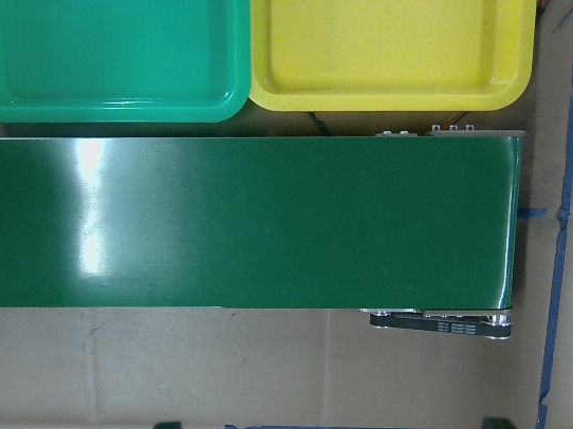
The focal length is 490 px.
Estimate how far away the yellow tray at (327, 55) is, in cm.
44.2
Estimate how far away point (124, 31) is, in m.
0.459
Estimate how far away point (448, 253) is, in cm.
42.3
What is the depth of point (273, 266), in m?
0.427
